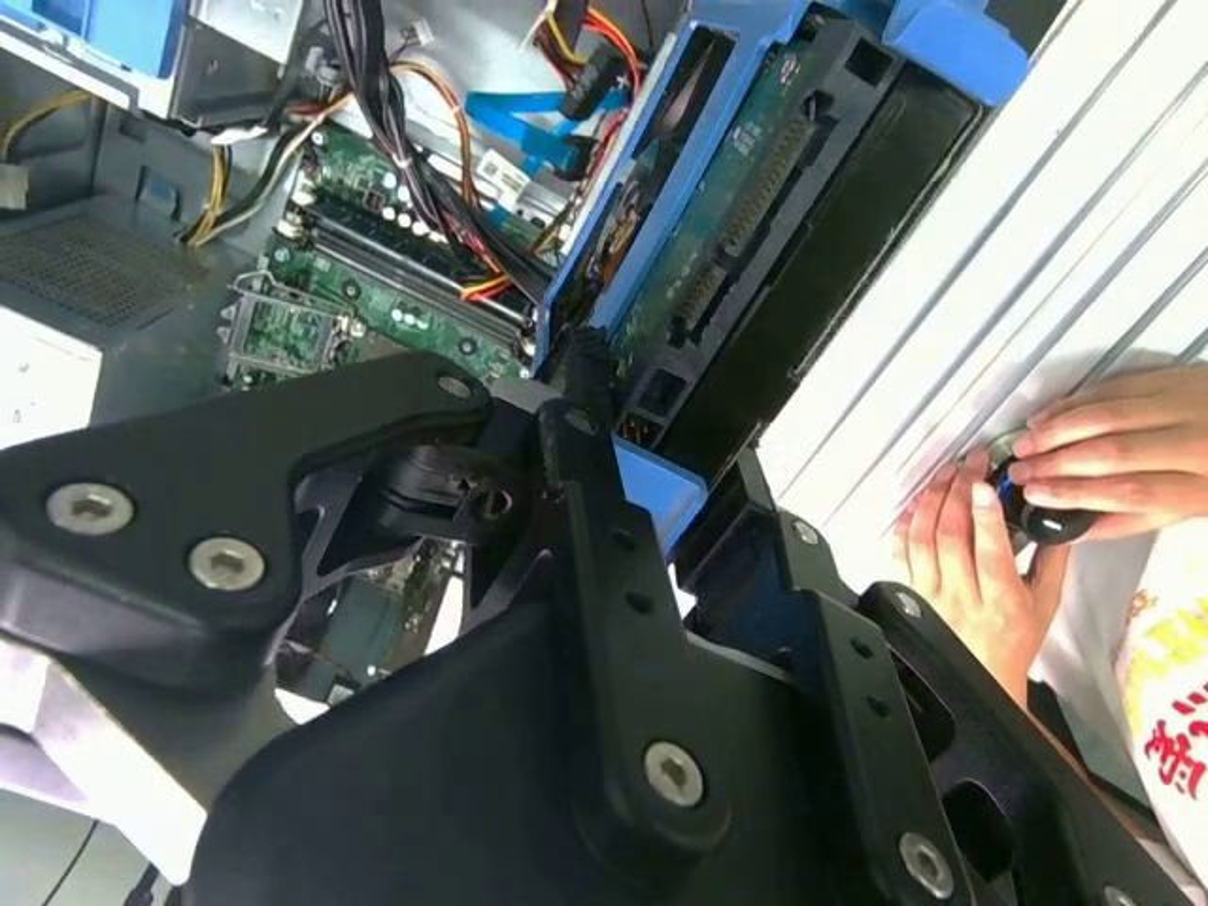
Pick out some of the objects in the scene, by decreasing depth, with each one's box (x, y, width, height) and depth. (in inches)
1. green circuit board: [262, 238, 265, 145], 17.7 in
2. green circuit board: [313, 126, 229, 121], 16.2 in
3. black cable bundle: [419, 159, 134, 147], 14.3 in
4. black cable bundle: [325, 0, 124, 234], 11.2 in
5. blue flat cable: [464, 91, 161, 79], 10.0 in

